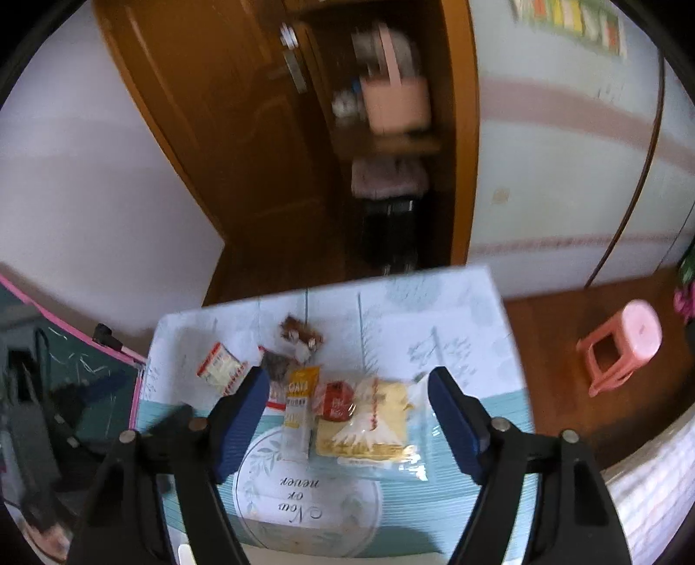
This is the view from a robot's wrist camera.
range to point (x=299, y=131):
1036mm.
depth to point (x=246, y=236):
1574mm.
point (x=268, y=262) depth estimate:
1480mm.
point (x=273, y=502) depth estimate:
261mm.
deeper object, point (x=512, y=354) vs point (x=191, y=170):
Point (x=191, y=170).
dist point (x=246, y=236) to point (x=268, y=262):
282mm.
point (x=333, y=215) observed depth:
1463mm.
